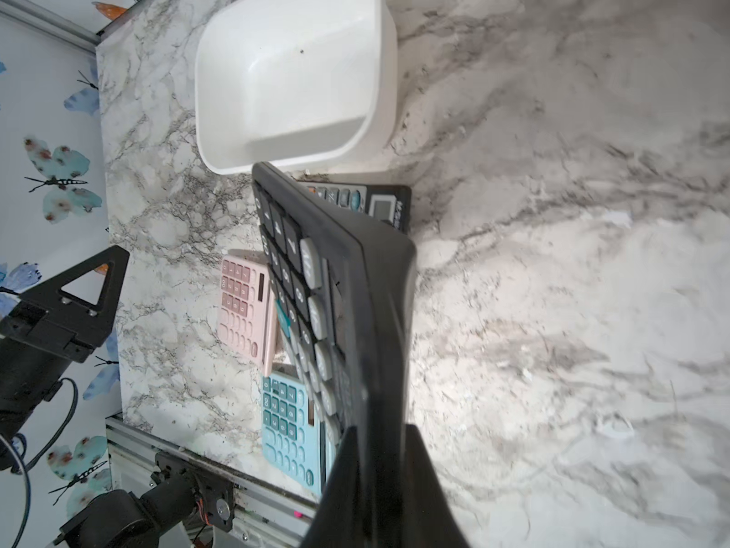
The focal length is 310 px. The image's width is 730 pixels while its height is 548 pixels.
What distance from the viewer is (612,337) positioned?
0.234m

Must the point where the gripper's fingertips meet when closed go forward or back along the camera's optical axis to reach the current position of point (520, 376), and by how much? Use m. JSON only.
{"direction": "forward", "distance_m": 0.172}

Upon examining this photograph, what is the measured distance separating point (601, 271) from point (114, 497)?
629mm

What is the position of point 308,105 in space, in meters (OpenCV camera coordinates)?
(-0.064, -0.181, 0.353)

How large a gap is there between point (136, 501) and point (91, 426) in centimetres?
30.0

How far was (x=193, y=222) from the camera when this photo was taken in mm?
478

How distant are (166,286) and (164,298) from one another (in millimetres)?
23

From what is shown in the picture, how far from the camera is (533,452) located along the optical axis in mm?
266

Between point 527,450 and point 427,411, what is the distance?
92mm

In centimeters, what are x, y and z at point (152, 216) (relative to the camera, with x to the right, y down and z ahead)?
(-36.2, -9.2, 53.1)

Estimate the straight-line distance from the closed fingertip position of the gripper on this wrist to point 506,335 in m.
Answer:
0.214

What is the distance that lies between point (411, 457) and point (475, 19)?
324mm

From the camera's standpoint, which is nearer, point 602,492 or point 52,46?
point 602,492

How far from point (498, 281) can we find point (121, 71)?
69.5 cm

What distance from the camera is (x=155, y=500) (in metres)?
0.461

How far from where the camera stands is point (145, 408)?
0.586 meters

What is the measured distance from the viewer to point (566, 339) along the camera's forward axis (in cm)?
24.9

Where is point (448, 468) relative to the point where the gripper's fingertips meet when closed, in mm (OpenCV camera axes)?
(81, 131, 211)

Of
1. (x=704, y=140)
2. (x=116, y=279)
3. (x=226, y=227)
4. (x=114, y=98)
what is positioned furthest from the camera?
(x=114, y=98)

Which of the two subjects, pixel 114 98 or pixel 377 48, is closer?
pixel 377 48

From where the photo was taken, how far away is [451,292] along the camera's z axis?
0.955 feet

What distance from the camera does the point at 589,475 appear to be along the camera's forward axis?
0.812 ft

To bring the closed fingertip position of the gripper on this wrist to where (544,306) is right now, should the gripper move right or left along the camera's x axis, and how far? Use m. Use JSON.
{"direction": "right", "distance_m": 0.149}

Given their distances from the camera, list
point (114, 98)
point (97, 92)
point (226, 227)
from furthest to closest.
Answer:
point (97, 92) > point (114, 98) > point (226, 227)

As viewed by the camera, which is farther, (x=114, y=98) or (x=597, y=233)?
(x=114, y=98)

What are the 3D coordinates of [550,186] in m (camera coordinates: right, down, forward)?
(0.151, -0.067, 0.246)

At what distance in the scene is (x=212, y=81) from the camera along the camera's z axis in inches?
14.21
